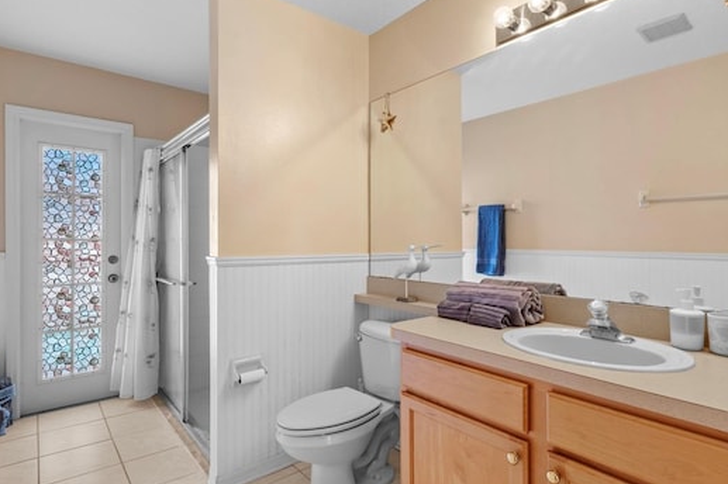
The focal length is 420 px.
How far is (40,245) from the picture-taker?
9.36 feet

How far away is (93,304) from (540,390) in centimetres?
312

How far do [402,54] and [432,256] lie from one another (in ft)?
3.82

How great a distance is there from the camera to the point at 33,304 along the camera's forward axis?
9.28 ft

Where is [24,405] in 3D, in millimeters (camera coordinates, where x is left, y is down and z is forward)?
(2261, 1095, 2792)

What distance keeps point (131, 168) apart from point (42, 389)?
5.40ft

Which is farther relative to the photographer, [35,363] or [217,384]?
[35,363]

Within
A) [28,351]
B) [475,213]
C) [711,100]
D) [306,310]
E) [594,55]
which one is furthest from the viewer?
[28,351]

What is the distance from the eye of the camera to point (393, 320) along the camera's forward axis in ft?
7.83

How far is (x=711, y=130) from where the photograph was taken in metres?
1.27

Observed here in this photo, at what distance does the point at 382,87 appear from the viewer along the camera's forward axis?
2.46 m

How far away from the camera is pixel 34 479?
206 cm

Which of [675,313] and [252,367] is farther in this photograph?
[252,367]

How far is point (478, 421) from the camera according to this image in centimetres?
129

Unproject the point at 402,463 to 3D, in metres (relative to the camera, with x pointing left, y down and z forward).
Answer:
(-0.14, 0.84, 1.56)

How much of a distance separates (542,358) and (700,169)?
796 millimetres

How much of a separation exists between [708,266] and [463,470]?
1.00 meters

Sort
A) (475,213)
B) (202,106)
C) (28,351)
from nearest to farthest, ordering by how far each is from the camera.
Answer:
(475,213) → (28,351) → (202,106)

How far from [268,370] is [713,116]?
6.81 feet

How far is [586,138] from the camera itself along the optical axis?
156 cm

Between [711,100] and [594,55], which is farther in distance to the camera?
[594,55]

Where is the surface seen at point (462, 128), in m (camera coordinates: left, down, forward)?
(-0.48, -0.55, 2.01)

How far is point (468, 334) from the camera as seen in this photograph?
145 centimetres
